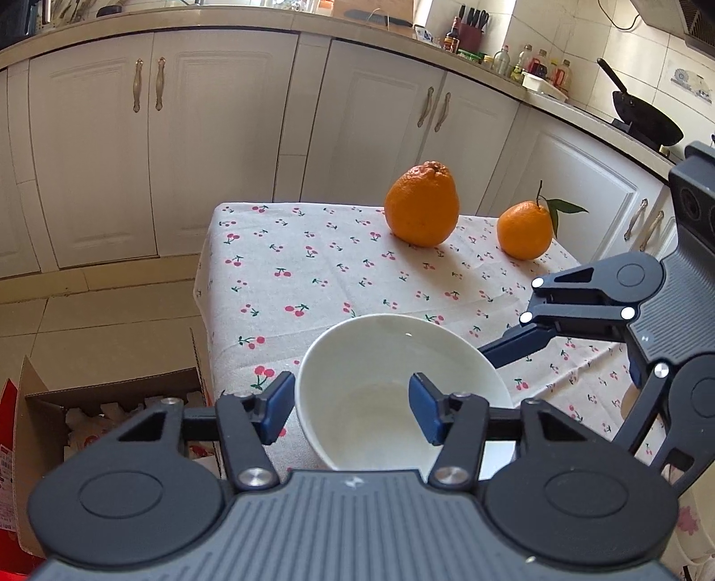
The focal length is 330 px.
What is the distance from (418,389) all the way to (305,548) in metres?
0.093

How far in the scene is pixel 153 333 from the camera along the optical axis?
0.848m

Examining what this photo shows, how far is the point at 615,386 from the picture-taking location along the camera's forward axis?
0.866 feet

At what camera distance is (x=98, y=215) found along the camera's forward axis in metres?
0.737

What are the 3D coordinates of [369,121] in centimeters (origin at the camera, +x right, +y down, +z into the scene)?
(4.7, -53.2, 88.9)

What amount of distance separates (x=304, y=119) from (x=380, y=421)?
2.863 feet

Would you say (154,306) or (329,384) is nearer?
(329,384)

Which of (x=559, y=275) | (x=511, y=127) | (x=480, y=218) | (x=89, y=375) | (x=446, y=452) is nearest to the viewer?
(x=446, y=452)

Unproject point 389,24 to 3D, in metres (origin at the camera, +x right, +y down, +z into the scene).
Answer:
(0.140, -1.101, 0.987)

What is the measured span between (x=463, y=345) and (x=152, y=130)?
2.918 ft

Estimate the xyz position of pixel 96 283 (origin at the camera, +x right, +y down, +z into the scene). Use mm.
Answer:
(-855, -57, 862)

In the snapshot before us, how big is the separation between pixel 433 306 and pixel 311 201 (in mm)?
814

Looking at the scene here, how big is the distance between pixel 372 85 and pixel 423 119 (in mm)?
217

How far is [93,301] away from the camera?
850 mm

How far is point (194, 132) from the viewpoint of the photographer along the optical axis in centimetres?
72.0

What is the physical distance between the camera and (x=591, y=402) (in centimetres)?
24.0

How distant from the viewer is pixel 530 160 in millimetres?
1018

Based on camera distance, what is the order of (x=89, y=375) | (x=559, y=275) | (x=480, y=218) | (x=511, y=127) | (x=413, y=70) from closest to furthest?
1. (x=559, y=275)
2. (x=480, y=218)
3. (x=89, y=375)
4. (x=413, y=70)
5. (x=511, y=127)

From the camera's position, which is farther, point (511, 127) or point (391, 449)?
point (511, 127)

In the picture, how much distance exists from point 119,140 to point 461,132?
1069mm

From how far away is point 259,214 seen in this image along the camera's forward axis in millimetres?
335

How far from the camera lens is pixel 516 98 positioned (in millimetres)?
961

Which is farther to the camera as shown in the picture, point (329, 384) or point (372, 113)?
point (372, 113)
